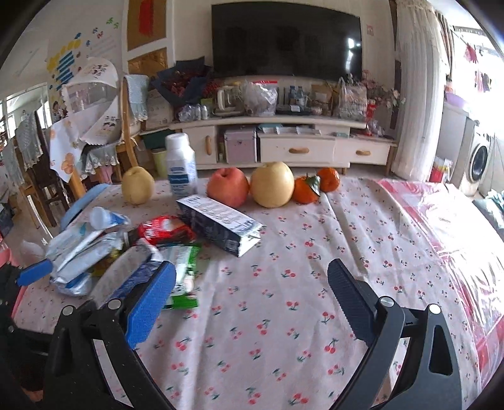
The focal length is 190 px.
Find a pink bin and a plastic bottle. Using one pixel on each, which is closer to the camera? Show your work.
Pink bin: at (238, 140), depth ~ 125.5 cm
Plastic bottle: at (181, 165), depth ~ 31.5 cm
Depths: 31.5 < 125.5
Answer: plastic bottle
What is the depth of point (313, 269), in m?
0.234
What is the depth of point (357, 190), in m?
0.386
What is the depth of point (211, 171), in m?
1.442
